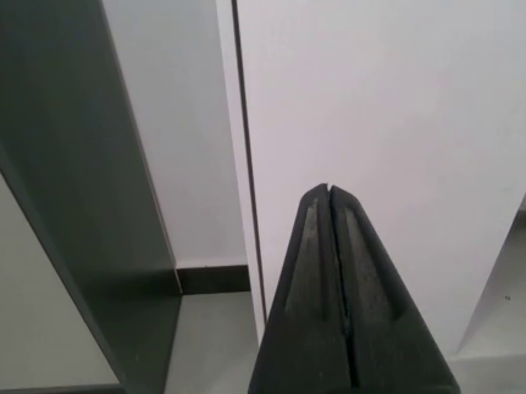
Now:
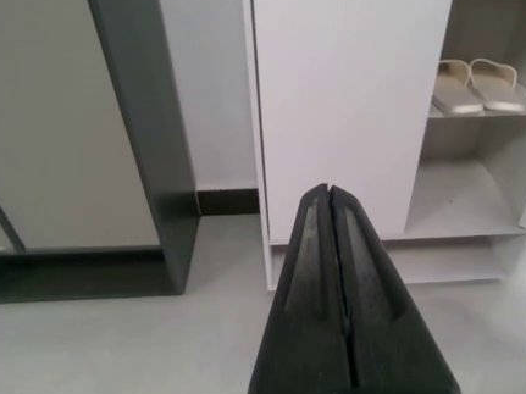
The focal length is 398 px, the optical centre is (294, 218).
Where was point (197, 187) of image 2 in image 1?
[176, 264]
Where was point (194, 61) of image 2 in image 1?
[166, 116]
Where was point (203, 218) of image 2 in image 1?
[185, 298]
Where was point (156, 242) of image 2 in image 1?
[112, 379]
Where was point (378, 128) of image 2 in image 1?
[434, 241]
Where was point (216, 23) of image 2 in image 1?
[194, 68]
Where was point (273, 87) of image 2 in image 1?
[278, 187]
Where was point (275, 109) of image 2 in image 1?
[280, 214]
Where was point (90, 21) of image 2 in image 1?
out of view
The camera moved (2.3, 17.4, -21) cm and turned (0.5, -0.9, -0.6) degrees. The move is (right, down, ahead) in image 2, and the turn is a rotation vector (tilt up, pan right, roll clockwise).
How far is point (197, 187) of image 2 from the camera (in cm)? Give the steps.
Match in image 1: (176, 264)
Lens distortion: small
With the camera's turn undone = (176, 264) rotated by (-0.5, 0.9, 0.6) degrees = (182, 266)
Disparity in y = 266 − 187 = 79 px
Pixels from centre = 266 − 218 = 48 px
Depth = (focal length × move down − pixels from centre × move ahead) ÷ disparity = (398 × 17.4 − 48 × (-21)) ÷ 79 = (6925.2 − (-1008)) ÷ 79 = 7933.2 ÷ 79 = 100.4 cm
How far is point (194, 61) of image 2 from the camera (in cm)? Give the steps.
Match in image 1: (166, 116)
Lens distortion: small
With the camera's turn undone = (166, 116) rotated by (-0.5, 0.9, 0.6) degrees = (174, 119)
Disparity in y = 119 − 61 = 58 px
Pixels from centre = 119 − 218 = -99 px
Depth = (focal length × move down − pixels from centre × move ahead) ÷ disparity = (398 × 17.4 − (-99) × (-21)) ÷ 58 = (6925.2 − 2079) ÷ 58 = 4846.2 ÷ 58 = 83.6 cm
